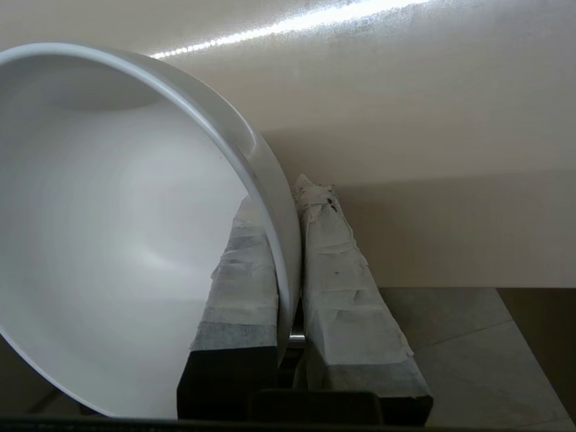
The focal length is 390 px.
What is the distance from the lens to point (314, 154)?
0.684 ft

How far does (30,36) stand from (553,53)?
10.91 inches

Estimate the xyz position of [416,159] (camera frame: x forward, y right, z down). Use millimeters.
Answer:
(199, 63, -28)

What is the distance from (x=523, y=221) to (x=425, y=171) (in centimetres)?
5.2

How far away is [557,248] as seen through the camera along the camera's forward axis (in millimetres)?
197

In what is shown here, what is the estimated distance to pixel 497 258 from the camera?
204 millimetres

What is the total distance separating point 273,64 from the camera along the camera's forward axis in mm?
200

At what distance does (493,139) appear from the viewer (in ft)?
0.62

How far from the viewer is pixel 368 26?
0.19 meters

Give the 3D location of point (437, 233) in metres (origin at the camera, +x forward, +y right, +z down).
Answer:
(0.207, 0.077, 0.009)

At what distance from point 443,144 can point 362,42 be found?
0.06 metres

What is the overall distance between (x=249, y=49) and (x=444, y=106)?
0.10 meters

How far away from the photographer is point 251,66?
0.664ft

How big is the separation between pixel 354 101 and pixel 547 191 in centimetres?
10.0

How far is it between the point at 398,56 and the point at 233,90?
0.08 meters

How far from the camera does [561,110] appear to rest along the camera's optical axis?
182 millimetres

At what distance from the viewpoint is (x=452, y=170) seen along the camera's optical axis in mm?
197

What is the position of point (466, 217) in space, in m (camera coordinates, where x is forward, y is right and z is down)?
(0.202, 0.089, 0.001)
